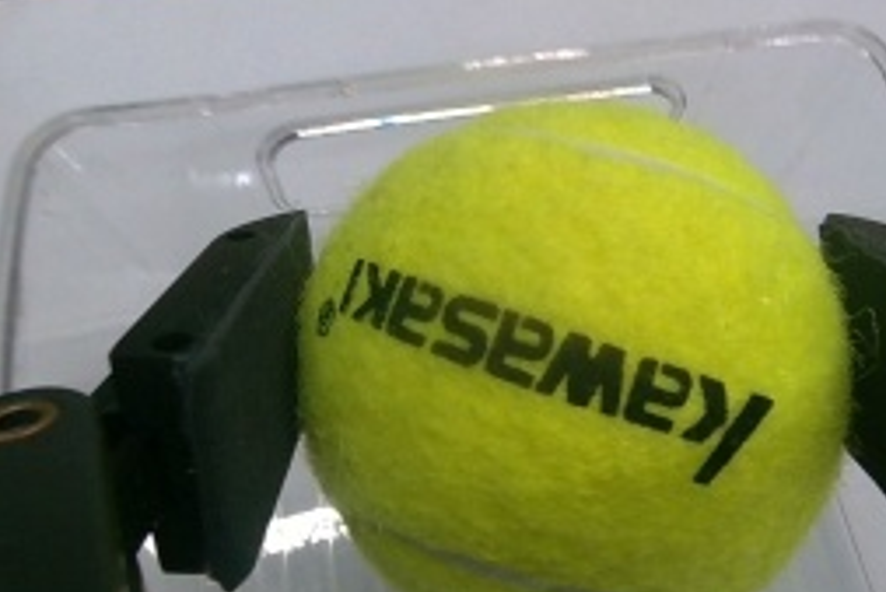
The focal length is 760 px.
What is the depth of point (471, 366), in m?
0.082
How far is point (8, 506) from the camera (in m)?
0.063
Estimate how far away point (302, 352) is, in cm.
9.7
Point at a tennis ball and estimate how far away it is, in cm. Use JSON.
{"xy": [572, 352], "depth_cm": 8.0}
